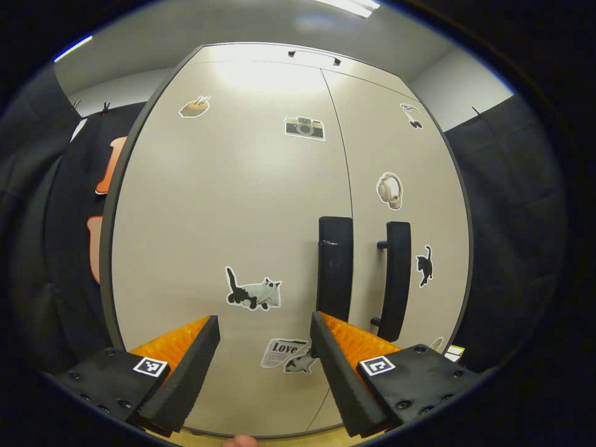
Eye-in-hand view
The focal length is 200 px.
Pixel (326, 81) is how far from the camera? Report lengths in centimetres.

31

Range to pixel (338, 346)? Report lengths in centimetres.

10

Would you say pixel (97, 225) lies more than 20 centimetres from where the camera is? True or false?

true

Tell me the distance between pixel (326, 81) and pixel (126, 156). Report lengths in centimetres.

39

